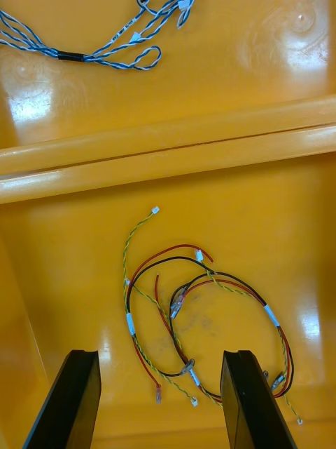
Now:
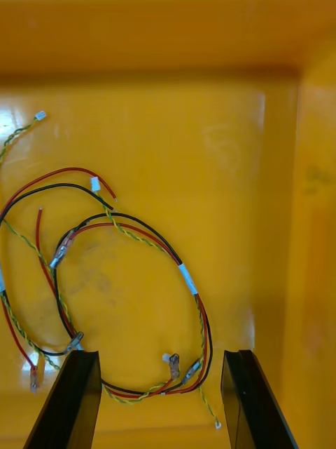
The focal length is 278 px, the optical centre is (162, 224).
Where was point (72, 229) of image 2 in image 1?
[182, 287]
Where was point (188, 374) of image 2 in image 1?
[274, 385]
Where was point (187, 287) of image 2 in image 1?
[271, 321]
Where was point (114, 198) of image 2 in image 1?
[212, 261]
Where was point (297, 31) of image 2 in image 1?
out of view
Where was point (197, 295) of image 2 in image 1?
[279, 327]
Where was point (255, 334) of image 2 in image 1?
[327, 352]
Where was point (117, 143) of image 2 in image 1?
[212, 223]
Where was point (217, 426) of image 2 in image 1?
[299, 423]
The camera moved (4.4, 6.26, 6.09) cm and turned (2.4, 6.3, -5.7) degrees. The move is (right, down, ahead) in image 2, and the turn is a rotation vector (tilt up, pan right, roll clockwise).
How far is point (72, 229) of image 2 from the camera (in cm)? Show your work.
Same point in image 1: (182, 287)
Lens distortion: small
With the camera's turn undone = (182, 287) rotated by (-2.4, -6.3, 5.7) degrees = (144, 299)
Disparity in x = 144 − 72 = 72 px
Pixels from centre = 144 − 162 = -18 px
Depth = (focal length × move right − pixels from centre × move ahead) ÷ disparity = (278 × 4.4 − (-18) × 6.09) ÷ 72 = (1223.2 − (-109.62)) ÷ 72 = 1332.82 ÷ 72 = 18.5 cm
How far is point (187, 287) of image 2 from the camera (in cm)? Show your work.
Same point in image 1: (271, 321)
Lens distortion: small
With the camera's turn undone = (271, 321) rotated by (-2.4, -6.3, 5.7) degrees = (228, 339)
Disparity in y = 339 − 287 = 52 px
Pixels from centre = 339 − 224 = 115 px
Depth = (focal length × move down − pixels from centre × move ahead) ÷ disparity = (278 × 6.26 − 115 × 6.09) ÷ 52 = (1740.28 − 700.35) ÷ 52 = 1039.93 ÷ 52 = 20.0 cm
